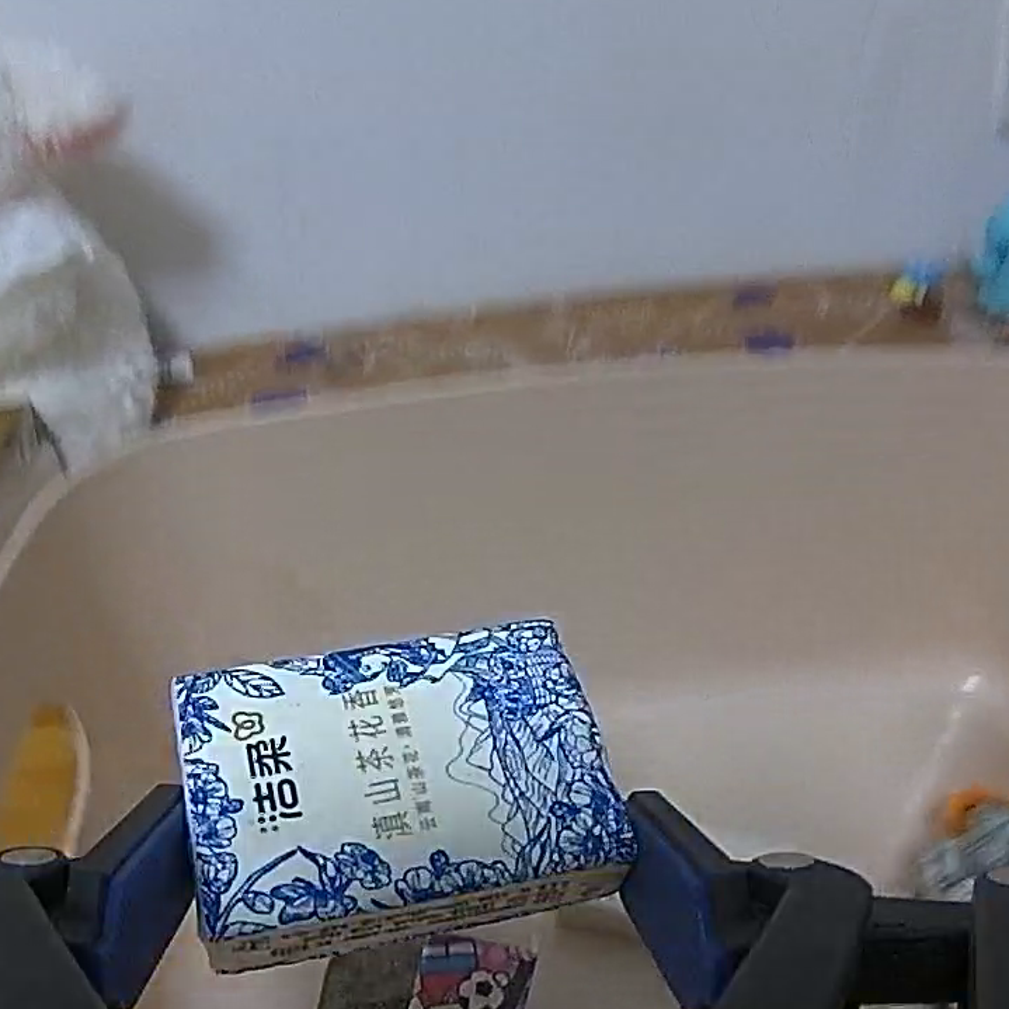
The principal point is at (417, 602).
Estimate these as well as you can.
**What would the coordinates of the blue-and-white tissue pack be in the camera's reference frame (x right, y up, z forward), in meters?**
(-0.005, -0.032, 0.141)

